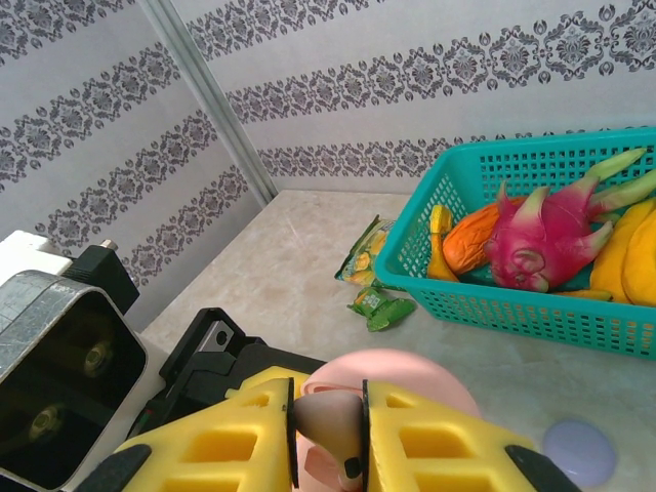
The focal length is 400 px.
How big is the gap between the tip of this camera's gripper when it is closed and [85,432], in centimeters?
6.9

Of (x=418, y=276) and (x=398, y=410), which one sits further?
(x=418, y=276)

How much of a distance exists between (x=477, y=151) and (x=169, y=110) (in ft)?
1.865

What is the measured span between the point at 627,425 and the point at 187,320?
61.1 centimetres

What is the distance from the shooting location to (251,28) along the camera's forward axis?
65.6 cm

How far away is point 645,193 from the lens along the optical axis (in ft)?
1.351

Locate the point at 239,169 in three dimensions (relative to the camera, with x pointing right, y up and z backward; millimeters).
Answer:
(-199, 180, -901)

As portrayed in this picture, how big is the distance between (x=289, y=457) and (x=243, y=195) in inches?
34.57

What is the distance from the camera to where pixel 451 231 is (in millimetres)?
499

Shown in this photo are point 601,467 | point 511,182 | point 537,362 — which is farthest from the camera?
point 511,182

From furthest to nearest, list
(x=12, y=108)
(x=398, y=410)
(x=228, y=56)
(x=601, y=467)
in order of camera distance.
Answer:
(x=228, y=56)
(x=12, y=108)
(x=601, y=467)
(x=398, y=410)

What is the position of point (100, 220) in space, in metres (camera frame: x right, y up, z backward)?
(-0.399, 0.052, -0.702)

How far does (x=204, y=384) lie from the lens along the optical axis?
14.0 cm

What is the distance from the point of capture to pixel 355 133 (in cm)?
69.1

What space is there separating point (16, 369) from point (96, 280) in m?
0.036

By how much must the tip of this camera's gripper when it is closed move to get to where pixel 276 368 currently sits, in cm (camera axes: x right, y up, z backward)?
(-1.8, -0.5, -4.5)

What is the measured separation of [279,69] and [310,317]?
1.387 feet

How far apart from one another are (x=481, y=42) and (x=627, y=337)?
357 mm

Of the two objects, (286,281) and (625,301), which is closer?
(625,301)

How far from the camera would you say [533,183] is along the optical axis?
0.526 meters

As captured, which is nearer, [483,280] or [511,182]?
[483,280]

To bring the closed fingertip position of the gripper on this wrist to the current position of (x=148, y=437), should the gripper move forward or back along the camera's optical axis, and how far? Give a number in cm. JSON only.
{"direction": "back", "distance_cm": 2.7}

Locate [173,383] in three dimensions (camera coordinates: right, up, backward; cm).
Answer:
(-6.0, -5.2, -15.6)

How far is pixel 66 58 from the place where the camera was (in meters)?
0.631

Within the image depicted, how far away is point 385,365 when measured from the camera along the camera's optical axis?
10.1cm

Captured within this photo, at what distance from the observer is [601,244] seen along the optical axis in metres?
0.388

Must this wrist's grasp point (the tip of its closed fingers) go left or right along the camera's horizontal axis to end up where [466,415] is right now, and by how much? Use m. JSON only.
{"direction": "right", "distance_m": 0.025}
